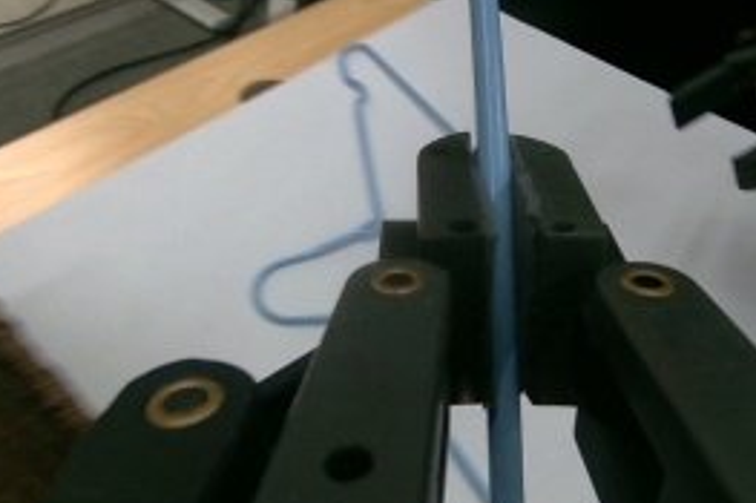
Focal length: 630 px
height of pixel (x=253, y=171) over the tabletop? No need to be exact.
0 mm
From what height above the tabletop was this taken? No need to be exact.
310 mm
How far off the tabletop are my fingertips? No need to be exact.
233 mm
